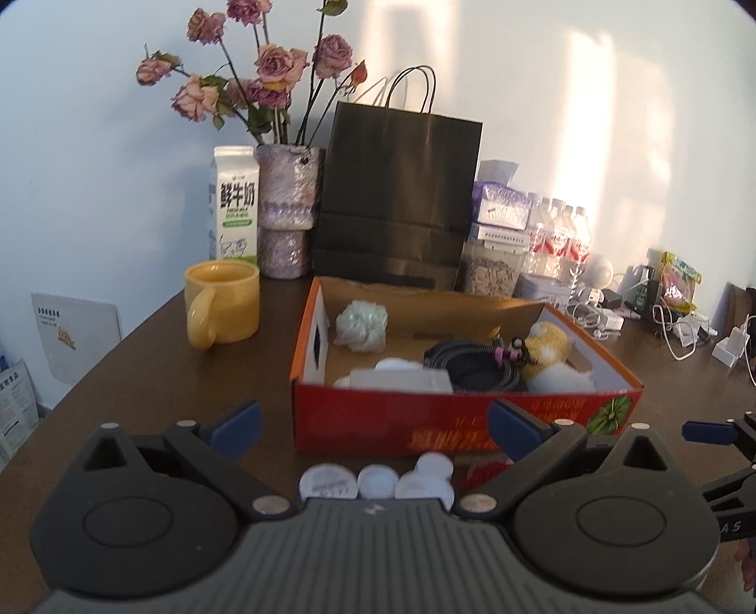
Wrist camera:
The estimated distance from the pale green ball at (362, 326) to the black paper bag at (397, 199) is 279 millimeters.
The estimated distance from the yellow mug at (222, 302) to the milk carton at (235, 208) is 221 millimeters.
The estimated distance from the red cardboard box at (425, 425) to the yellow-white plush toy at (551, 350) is 190 millimeters.
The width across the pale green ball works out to 58 millimeters.
